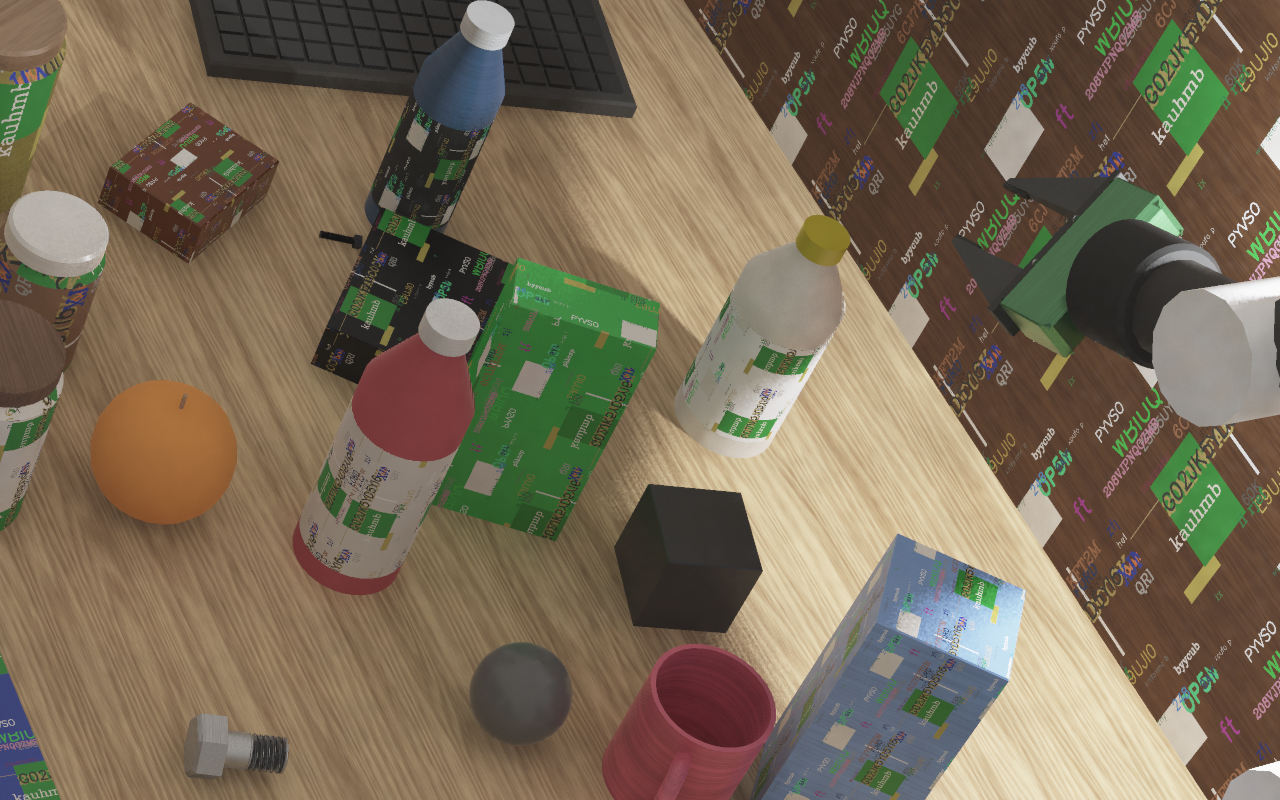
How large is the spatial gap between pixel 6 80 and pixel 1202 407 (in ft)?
2.263

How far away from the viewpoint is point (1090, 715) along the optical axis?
75.54 inches

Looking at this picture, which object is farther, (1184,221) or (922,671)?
(1184,221)

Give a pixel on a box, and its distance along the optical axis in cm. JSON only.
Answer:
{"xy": [546, 396], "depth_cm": 177.4}

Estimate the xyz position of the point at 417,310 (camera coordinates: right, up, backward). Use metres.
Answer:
(-0.134, 0.054, -1.899)

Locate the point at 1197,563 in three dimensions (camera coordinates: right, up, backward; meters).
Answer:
(0.333, -0.098, -1.890)

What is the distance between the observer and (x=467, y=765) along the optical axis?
1717 millimetres

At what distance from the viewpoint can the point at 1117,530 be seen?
194.6cm

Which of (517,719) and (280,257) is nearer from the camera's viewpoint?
(517,719)

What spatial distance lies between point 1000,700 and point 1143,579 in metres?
0.120

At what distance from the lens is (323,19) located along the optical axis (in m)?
2.085

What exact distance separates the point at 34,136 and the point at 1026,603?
0.668 metres

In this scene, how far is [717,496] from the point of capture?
6.048 feet

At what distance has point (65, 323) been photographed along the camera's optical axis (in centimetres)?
175.7

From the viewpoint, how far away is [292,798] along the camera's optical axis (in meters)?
1.659

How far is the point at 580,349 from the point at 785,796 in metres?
0.270

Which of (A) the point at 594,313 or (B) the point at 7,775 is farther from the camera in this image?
(A) the point at 594,313

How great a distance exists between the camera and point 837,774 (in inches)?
67.36
